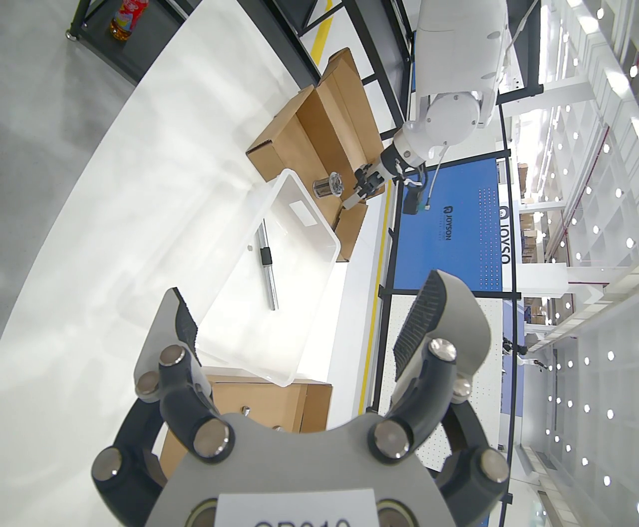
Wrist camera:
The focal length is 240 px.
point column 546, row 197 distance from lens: 3630 millimeters.
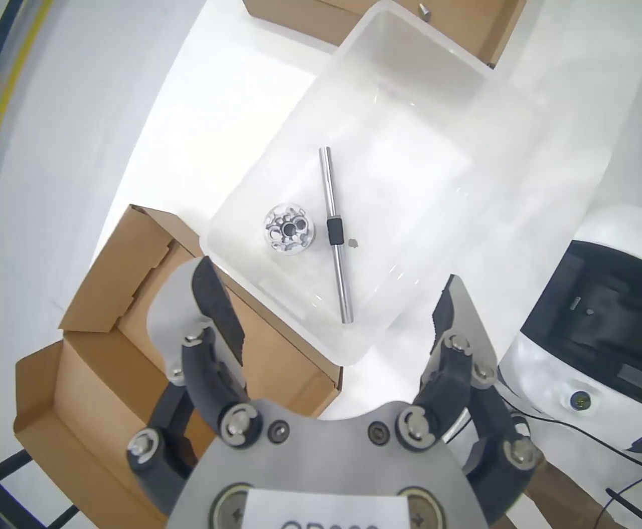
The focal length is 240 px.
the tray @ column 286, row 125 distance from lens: 263 millimeters.
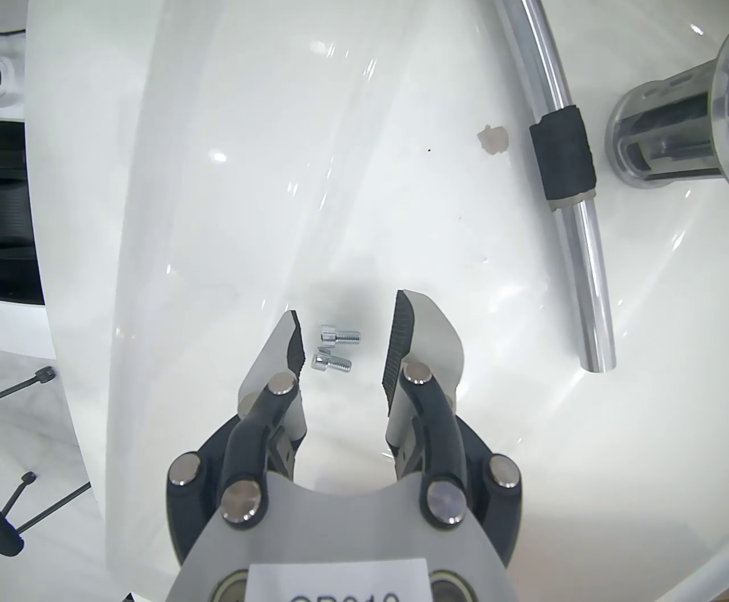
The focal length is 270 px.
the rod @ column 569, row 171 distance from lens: 102 millimeters.
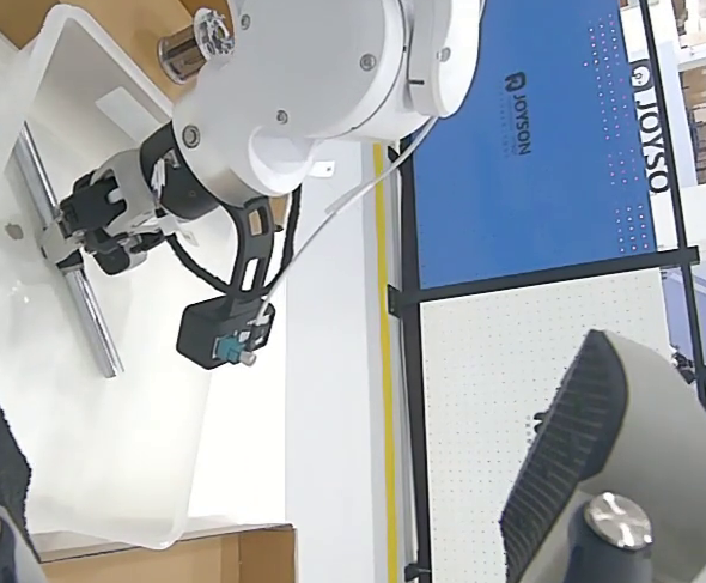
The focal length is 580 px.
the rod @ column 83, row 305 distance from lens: 409 millimeters.
